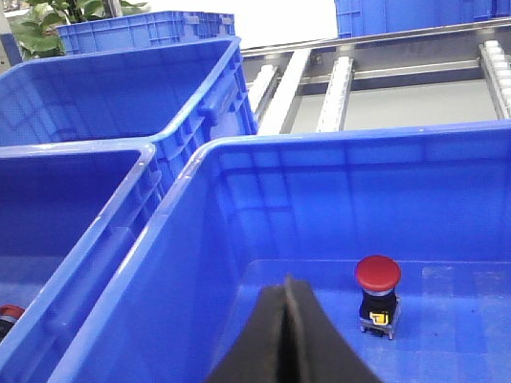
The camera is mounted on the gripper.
Must the jaws be moved left so they line up with the red button near x=378, y=272?
(a) No (b) Yes
Answer:
a
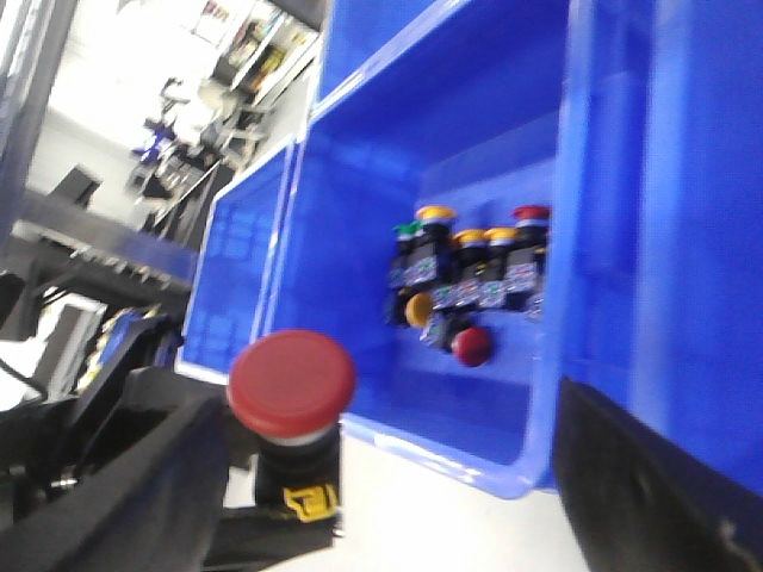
Must the jaws be moved left so they line up with the red button near x=292, y=380?
(a) No (b) Yes
Answer:
b
